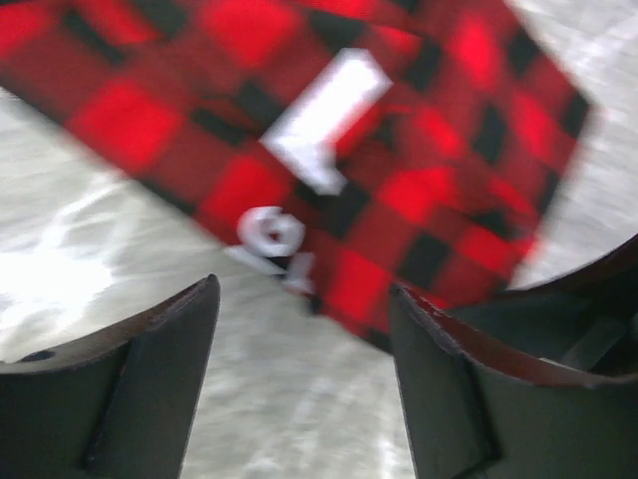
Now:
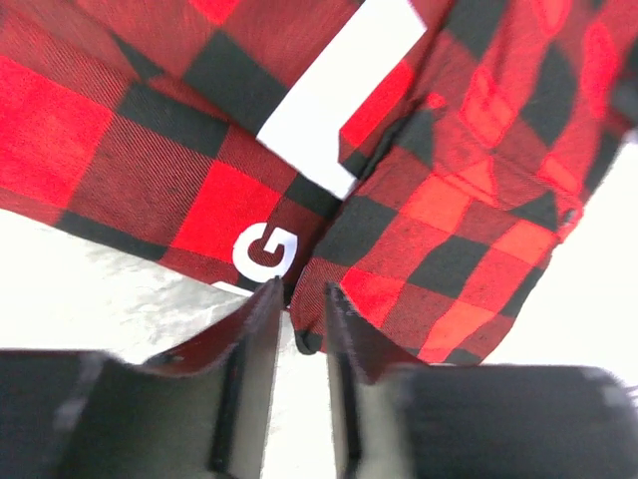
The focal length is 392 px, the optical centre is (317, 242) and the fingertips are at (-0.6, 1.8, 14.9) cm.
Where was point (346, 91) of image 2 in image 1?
[326, 116]
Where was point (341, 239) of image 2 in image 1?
[335, 229]
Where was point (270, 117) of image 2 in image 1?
[269, 128]
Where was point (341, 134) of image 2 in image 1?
[323, 144]
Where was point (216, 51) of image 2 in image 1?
[242, 86]
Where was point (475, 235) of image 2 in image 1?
[443, 232]
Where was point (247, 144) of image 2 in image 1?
[255, 146]
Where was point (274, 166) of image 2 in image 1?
[273, 164]
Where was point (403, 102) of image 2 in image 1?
[373, 127]
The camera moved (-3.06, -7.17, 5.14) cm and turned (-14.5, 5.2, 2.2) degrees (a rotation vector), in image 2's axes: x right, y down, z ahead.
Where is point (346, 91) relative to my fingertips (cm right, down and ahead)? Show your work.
Same point in image 1: (326, 116)
Lens distortion: small
Corrected for the turn = (326, 116) rotated by (14.5, -5.2, -2.2) degrees = (282, -6)
Parallax in y = -6 - 91 = -97 px
Pixels from centre = -6 - 242 = -248 px
Depth = (focal length * move down - pixels from centre * move ahead) / parallax = (392 * (-7.17) - (-248) * 5.14) / (-97) = (-2810.64 - (-1274.72)) / (-97) = -1535.92 / (-97) = 15.8 cm
Right of the camera = (x - centre x) * depth / focal length = (346 - 317) * 15.8 / 392 = 1.2 cm
Down from the camera = (y - centre y) * depth / focal length = (91 - 242) * 15.8 / 392 = -6.1 cm
Offset = (right, down, depth) - fingertips = (1.2, -6.1, 15.8) - (-0.6, 1.8, 14.9) = (1.8, -7.9, 0.9) cm
If I closed now, would that point be between the fingertips? no
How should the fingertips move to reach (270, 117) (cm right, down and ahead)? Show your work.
Same point in image 1: (269, 128)
Lens distortion: small
Corrected for the turn = (269, 128) rotated by (14.5, -5.2, -2.2) degrees = (217, 9)
Parallax in y = 9 - 117 = -108 px
Pixels from centre = 9 - 242 = -233 px
Depth = (focal length * move down - pixels from centre * move ahead) / parallax = (392 * (-7.17) - (-233) * 5.14) / (-108) = (-2810.64 - (-1197.62)) / (-108) = -1613.02 / (-108) = 14.9 cm
Right of the camera = (x - centre x) * depth / focal length = (270 - 317) * 14.9 / 392 = -1.8 cm
Down from the camera = (y - centre y) * depth / focal length = (117 - 242) * 14.9 / 392 = -4.8 cm
Offset = (right, down, depth) - fingertips = (-1.8, -4.8, 14.9) - (-0.6, 1.8, 14.9) = (-1.2, -6.6, 0.0) cm
If I closed now, would that point be between the fingertips? no
